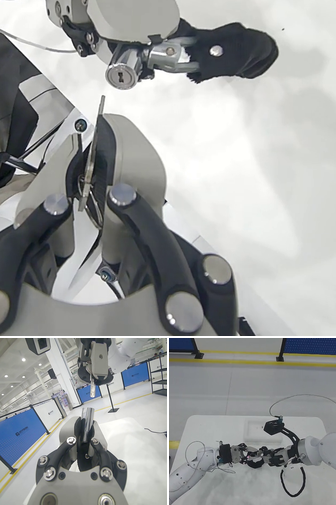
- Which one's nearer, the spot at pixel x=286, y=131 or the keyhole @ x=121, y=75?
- The keyhole @ x=121, y=75.
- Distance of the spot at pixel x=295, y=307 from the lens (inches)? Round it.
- 19 in.
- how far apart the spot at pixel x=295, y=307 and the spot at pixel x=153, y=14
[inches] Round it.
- 20 in.
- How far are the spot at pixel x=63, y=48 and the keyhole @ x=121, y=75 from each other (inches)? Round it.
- 16 in.
